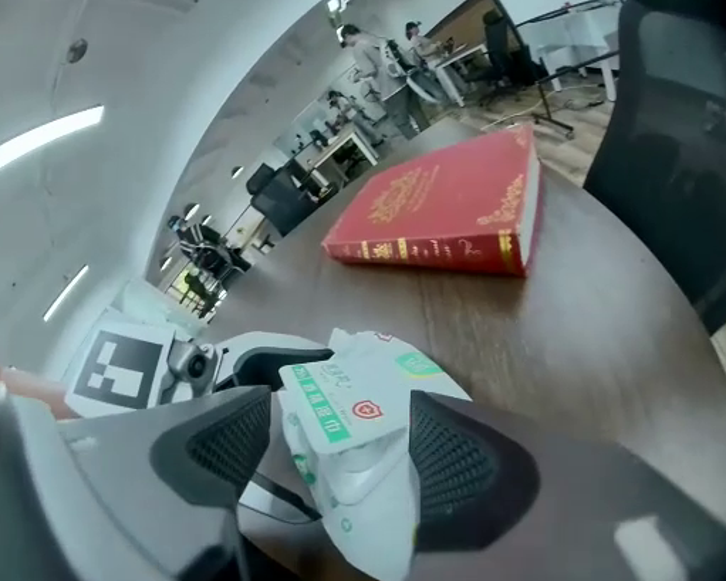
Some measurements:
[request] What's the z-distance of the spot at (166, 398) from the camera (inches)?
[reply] Approximately 4 inches.
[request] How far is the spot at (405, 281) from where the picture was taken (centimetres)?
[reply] Approximately 24 centimetres.
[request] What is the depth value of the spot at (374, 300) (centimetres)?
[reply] Approximately 26 centimetres.
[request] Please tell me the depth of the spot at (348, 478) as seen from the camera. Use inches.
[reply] Approximately 4 inches.
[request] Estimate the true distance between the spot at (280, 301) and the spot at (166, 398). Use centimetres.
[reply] Approximately 35 centimetres.
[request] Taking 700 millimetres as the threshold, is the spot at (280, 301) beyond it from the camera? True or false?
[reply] False.
